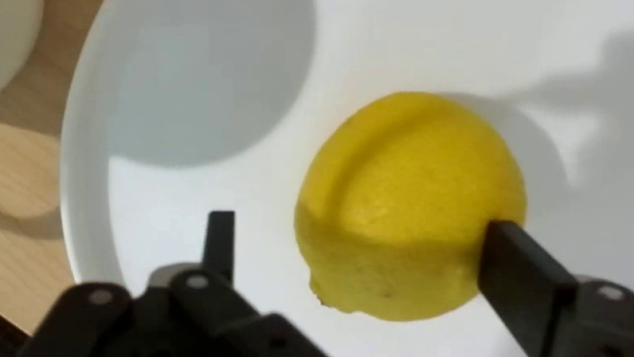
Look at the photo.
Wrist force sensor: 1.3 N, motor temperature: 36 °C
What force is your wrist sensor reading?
1.3 N
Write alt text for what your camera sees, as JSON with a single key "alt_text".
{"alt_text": "A yellow lemon on a white plate between two black gripper fingers"}
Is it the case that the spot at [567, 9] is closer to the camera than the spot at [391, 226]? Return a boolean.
False
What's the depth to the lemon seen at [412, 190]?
6.9 in.
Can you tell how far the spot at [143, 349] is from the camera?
4.3 in.
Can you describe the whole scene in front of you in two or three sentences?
A yellow lemon sits on a white plate, and shadows fall across both of them. My black gripper fingers reach in from the bottom of the view. At the left, a light wooden surface shows beyond the plate's rim, with part of a pale rounded object in the top corner.
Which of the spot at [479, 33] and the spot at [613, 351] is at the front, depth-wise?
The spot at [613, 351].
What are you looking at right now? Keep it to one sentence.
I see a yellow lemon on a white plate, with the black fingers of my gripper on either side of it.
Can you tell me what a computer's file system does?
It organizes how data is stored, named and found on a storage device.
